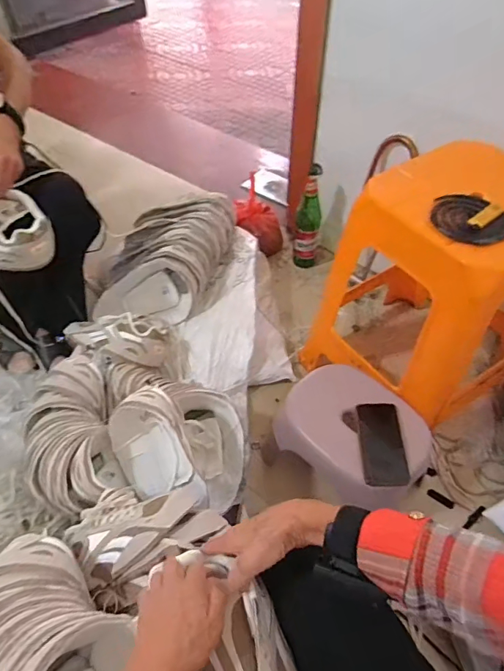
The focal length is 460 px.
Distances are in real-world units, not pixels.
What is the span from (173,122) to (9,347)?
1466 millimetres

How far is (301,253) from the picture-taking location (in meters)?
1.410

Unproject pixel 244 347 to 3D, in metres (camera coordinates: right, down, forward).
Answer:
(-0.020, 0.036, 1.116)

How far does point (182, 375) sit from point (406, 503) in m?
0.590

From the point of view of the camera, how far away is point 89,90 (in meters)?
2.445

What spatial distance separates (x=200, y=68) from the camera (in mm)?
2608

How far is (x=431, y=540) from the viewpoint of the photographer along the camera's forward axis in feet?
1.121

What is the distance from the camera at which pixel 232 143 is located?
79.77 inches

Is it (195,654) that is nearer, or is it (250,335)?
(195,654)

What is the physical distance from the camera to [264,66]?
2581mm

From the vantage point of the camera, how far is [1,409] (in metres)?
1.090

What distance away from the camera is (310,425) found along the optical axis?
0.886 metres

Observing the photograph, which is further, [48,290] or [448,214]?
[48,290]

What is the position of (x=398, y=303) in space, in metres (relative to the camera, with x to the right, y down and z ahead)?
(0.425, -0.084, 1.377)

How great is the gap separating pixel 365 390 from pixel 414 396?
0.091m

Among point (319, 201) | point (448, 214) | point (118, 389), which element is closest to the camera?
point (448, 214)

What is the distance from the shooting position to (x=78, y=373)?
0.922 m

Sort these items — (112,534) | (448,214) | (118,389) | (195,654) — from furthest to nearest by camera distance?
(118,389) → (448,214) → (112,534) → (195,654)

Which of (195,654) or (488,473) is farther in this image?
(488,473)

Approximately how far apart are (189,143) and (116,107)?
50.1 cm

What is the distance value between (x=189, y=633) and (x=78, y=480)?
0.434 meters

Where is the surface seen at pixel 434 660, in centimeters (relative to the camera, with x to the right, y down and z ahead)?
(32.5, 57.9, 74.6)

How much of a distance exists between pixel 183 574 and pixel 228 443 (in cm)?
42.3
